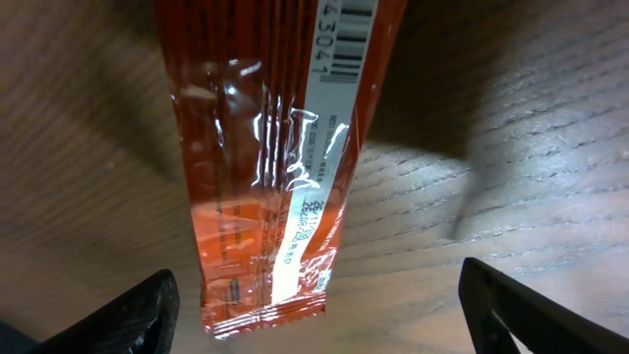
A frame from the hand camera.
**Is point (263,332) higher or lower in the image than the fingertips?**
Lower.

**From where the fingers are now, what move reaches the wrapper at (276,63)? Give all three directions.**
Left by 0.2 inches, up by 2.6 inches and back by 0.4 inches.

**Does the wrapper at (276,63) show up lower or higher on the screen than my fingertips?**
Higher.

